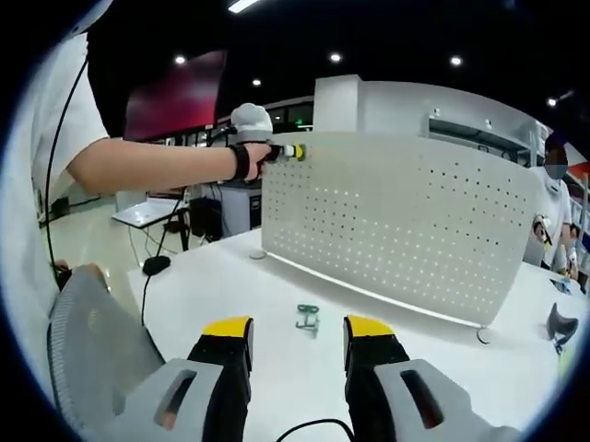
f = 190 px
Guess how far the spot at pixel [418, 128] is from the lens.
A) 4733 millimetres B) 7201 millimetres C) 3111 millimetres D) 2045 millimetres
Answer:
D) 2045 millimetres
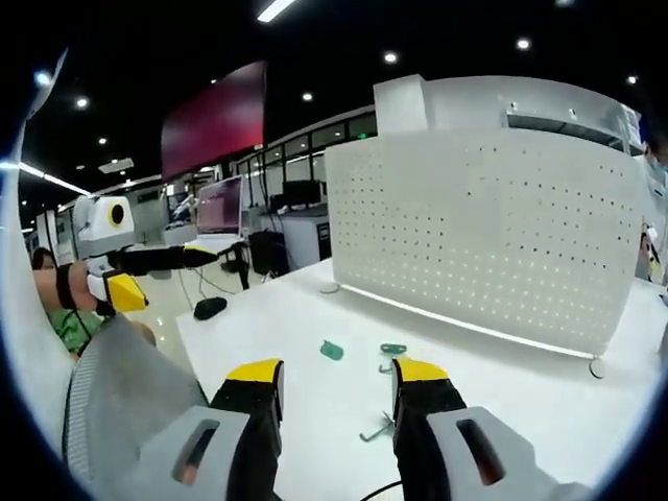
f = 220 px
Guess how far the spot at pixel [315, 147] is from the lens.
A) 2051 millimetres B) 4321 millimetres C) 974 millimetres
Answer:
B) 4321 millimetres
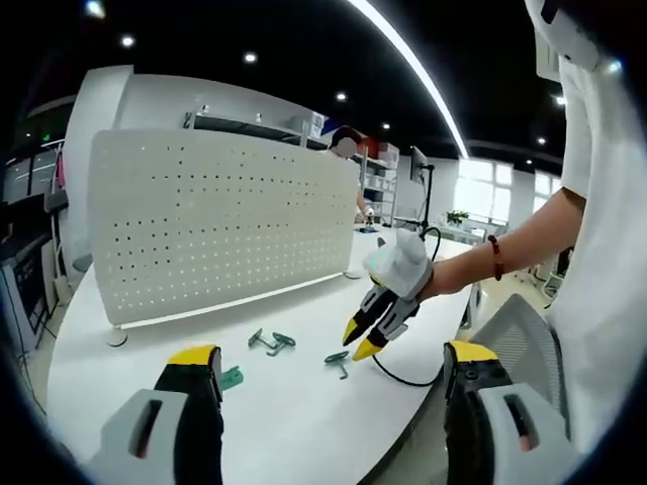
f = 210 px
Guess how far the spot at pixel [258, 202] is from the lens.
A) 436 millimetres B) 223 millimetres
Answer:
A) 436 millimetres
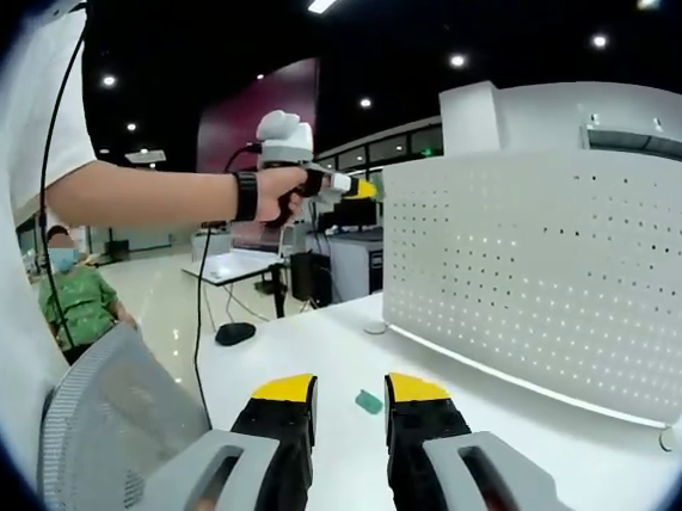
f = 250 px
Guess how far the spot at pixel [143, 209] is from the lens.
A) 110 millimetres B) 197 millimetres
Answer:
B) 197 millimetres
